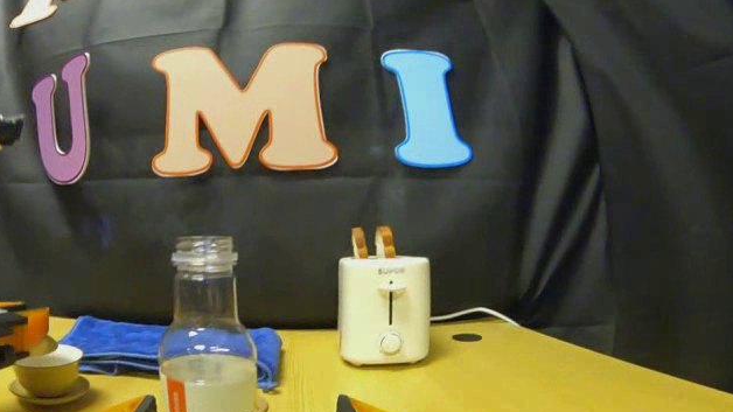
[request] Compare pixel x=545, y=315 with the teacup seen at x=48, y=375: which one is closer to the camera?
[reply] The teacup seen at x=48, y=375 is closest.
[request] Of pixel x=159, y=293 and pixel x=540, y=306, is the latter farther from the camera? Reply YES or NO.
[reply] YES.
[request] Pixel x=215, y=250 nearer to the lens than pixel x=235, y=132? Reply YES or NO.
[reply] YES.
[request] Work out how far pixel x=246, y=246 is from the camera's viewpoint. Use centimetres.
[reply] Approximately 67.3 cm.
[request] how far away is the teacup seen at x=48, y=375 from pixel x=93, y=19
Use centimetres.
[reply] Looks like 96.6 cm.
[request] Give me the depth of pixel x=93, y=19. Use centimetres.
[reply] Somewhere near 66.1 cm.
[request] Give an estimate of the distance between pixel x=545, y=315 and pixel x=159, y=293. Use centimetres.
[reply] It's about 86.5 cm.
